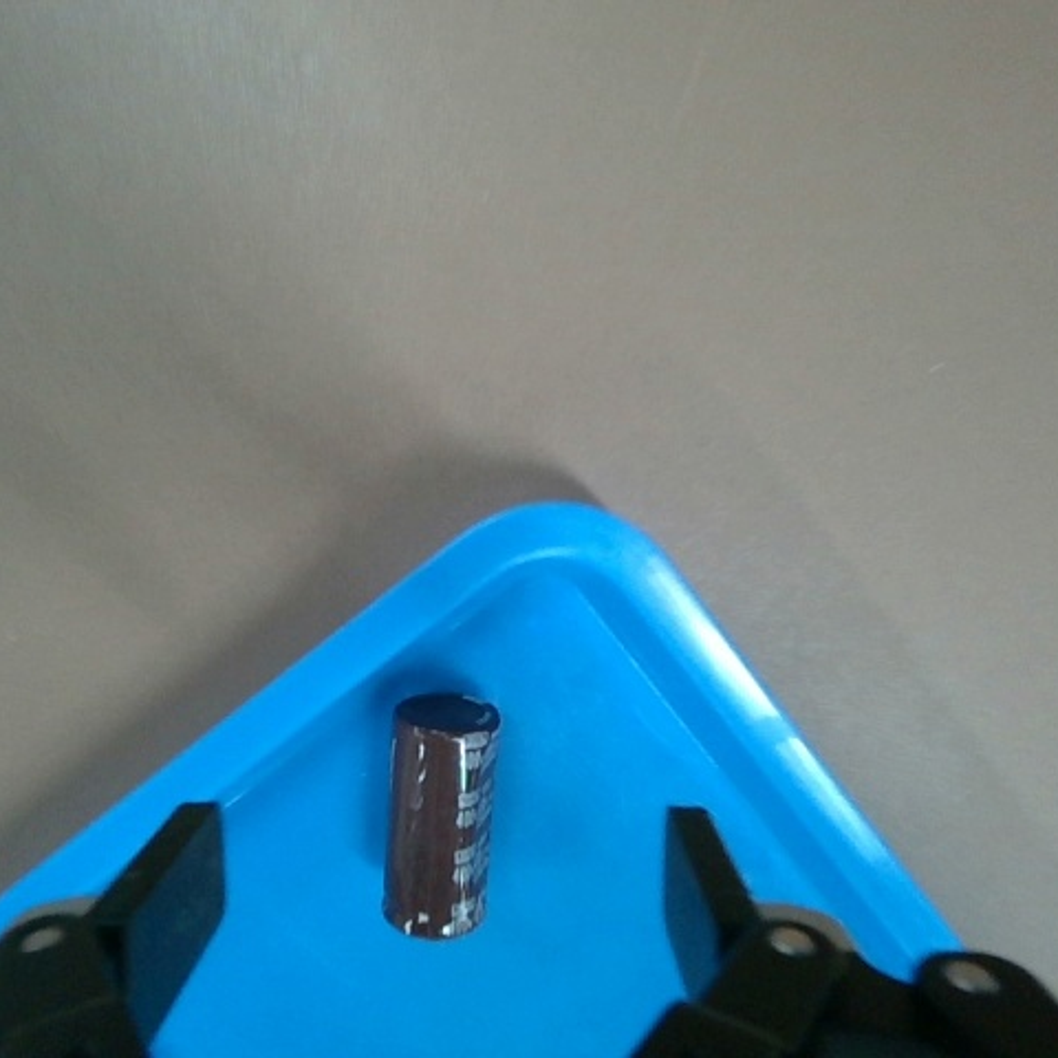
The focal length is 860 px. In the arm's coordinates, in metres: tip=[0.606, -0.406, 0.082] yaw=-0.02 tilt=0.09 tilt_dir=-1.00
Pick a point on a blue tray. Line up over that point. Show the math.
Blue tray: at (578, 541)
Where the gripper would land: (445, 742)
Error right in the image ≈ 0.034 m
Error up in the image ≈ 0.054 m
Image right, in the arm's axes = (cos(yaw), sin(yaw)) = (cos(-0.02), sin(-0.02)) = (1.000, -0.020)
Image up, in the arm's axes = (-sin(yaw), cos(yaw)) = (0.020, 1.000)
Move = error right · image right + error up · image up = 0.034 · (1.000, -0.020) + 0.054 · (0.020, 1.000) = (0.035, 0.053) m
Target = tip + move = (0.606, -0.406) + (0.035, 0.053) = (0.641, -0.353) m
Length of the move = √(0.035² + 0.053²) = 0.064 m
Lined up to begin with (within 0.02 m)? 0.064 ≥ 0.02, so no
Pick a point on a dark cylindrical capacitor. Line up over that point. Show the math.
Dark cylindrical capacitor: at (441, 814)
Where the gripper would land: (445, 742)
Error right in the image ≈ -0.002 m
Error up in the image ≈ -0.020 m
Image right, in the arm's axes = (cos(yaw), sin(yaw)) = (cos(-0.02), sin(-0.02)) = (1.000, -0.020)
Image up, in the arm's axes = (-sin(yaw), cos(yaw)) = (0.020, 1.000)
Move = error right · image right + error up · image up = -0.002 · (1.000, -0.020) + (-0.020) · (0.020, 1.000) = (-0.002, -0.020) m
Target = tip + move = (0.606, -0.406) + (-0.002, -0.020) = (0.604, -0.426) m
Length of the move = √((-0.002)² + (-0.020)²) = 0.02010 m
Lined up to begin with (within 0.02 m)? 0.02010 ≥ 0.02, so no
